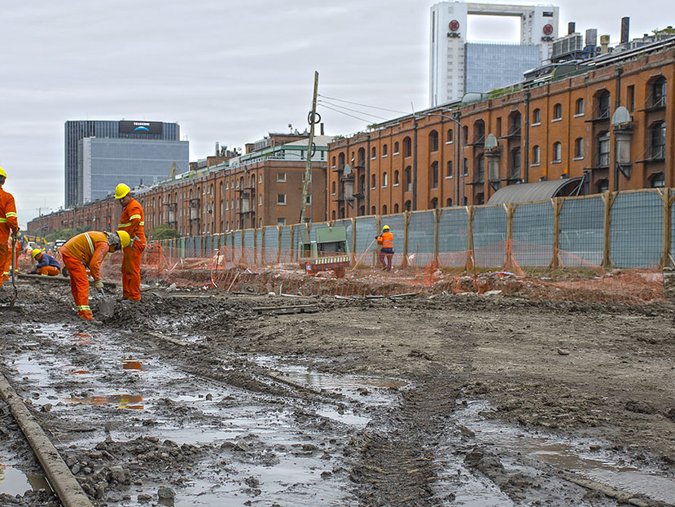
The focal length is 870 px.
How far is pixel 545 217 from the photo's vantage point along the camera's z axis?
2732 centimetres

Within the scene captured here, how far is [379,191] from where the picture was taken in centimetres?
7761

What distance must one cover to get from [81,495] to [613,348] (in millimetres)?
8148

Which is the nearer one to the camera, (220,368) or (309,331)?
(220,368)

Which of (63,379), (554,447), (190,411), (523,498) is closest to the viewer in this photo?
(523,498)

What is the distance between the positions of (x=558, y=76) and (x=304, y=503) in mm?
58692

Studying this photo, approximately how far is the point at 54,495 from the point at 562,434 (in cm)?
355

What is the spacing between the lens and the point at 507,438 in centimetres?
615

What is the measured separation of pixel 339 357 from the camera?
34.0 ft

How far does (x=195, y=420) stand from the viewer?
668 centimetres

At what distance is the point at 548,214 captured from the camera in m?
27.2

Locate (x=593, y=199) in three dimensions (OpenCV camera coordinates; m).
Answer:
(7.52, -1.59, 25.84)

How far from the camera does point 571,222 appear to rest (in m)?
26.4

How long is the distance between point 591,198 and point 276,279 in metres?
9.80

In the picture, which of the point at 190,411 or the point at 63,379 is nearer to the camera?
the point at 190,411

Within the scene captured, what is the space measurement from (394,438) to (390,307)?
36.7 ft

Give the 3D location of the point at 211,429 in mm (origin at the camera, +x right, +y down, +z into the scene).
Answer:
(-930, 1294, 6373)

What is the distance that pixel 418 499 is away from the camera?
15.6 ft

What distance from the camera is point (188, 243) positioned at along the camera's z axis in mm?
58771

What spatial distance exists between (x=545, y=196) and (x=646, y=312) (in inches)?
1456

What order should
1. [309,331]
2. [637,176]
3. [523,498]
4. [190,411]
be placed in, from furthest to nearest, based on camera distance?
[637,176] → [309,331] → [190,411] → [523,498]

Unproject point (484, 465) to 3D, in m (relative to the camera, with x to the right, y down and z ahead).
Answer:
(0.90, 1.29, 5.35)

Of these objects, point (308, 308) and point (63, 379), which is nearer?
point (63, 379)
